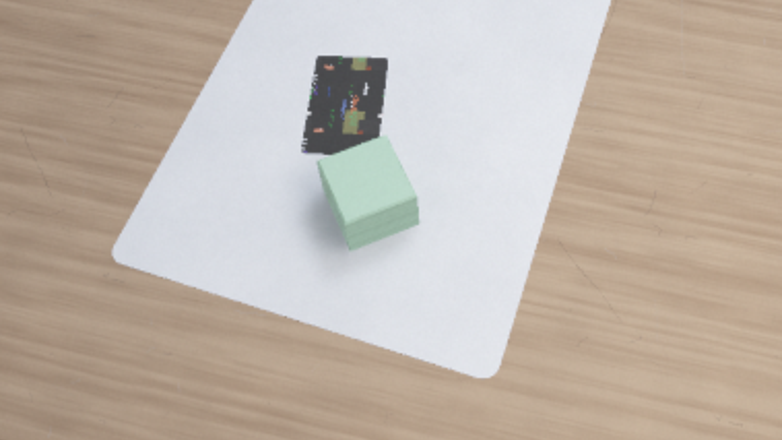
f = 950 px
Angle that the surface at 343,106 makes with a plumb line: 90 degrees
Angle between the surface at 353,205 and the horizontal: 1 degree
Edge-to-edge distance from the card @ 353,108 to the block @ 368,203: 0.011m
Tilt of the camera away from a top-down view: 29 degrees
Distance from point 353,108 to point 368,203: 0.108m
